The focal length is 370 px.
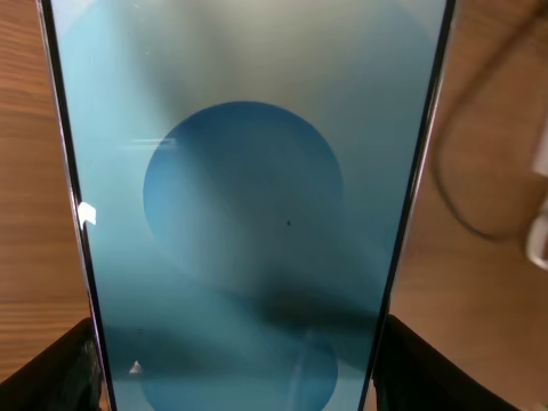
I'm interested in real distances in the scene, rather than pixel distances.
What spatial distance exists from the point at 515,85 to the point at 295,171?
33.0 centimetres

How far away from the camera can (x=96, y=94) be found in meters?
0.07

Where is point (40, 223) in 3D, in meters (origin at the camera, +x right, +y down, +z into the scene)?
(-0.137, 0.010, 0.204)

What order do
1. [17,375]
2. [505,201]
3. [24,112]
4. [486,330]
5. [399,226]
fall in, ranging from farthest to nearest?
[486,330], [505,201], [24,112], [399,226], [17,375]

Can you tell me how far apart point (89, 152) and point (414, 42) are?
0.210ft

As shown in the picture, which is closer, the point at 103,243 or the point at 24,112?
the point at 103,243

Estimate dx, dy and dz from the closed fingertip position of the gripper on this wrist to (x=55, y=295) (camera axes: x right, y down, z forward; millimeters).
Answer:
(-131, 24, 131)

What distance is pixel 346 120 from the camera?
7.3 cm

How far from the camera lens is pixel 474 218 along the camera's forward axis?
37.6cm

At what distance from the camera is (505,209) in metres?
0.39

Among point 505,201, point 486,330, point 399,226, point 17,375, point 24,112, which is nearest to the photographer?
point 17,375

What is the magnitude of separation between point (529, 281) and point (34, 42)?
1.803 ft

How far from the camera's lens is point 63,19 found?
0.198ft

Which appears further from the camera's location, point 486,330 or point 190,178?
point 486,330

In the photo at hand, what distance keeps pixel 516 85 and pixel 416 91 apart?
31.7 centimetres

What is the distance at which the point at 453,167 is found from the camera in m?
0.34

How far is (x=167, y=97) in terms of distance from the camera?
0.07m

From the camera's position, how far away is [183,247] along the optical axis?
77 mm

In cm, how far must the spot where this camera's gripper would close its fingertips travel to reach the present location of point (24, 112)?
16.8

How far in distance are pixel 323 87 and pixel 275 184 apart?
0.068ft

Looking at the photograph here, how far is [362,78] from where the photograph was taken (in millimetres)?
71

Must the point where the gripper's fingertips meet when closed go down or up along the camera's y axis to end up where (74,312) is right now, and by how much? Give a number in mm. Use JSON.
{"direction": "down", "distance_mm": 38}

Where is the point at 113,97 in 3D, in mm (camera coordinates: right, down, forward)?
(-30, -20, 66)

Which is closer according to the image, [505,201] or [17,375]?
[17,375]

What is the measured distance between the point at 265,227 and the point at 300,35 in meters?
0.04

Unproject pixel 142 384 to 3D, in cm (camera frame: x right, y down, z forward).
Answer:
(-3.2, 4.3, 8.6)

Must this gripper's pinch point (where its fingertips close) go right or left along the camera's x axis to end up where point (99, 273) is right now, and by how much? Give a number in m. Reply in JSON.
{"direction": "left", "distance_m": 0.027}
